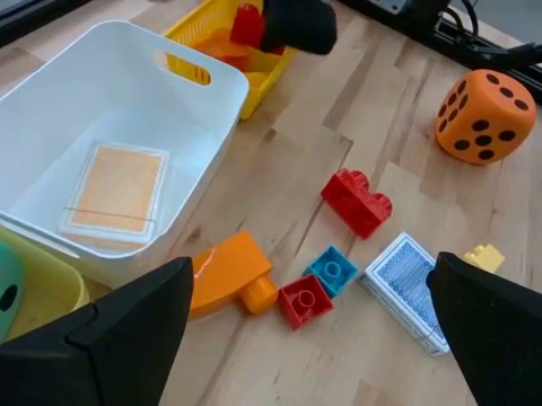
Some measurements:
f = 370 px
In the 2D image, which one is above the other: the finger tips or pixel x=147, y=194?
Pixel x=147, y=194 appears above the finger tips in the 2D image.
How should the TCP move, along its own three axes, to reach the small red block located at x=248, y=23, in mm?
I can touch the small red block located at x=248, y=23 with my fingertips by moving 45 millimetres to the left, 110 millimetres up and 362 millimetres forward.
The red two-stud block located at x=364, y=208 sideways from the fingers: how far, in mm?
For the fingers to line up with the red two-stud block located at x=364, y=208, the hand should shift 67 millimetres to the right.
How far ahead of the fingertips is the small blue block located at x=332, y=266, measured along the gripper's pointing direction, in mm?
In the gripper's forward direction, the gap from the tips to the small blue block located at x=332, y=266 measures 173 millimetres.
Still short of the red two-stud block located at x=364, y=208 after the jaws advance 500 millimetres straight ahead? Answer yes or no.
no
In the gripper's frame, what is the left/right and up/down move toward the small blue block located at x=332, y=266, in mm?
To center the small blue block located at x=332, y=266 on the tool axis, the gripper moves 34 millimetres to the right and 96 millimetres down.
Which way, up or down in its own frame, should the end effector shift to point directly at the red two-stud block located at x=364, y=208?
In the end effector's frame, the vertical direction toward the red two-stud block located at x=364, y=208 is down.
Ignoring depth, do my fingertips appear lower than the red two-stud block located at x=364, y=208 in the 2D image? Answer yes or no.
Yes.
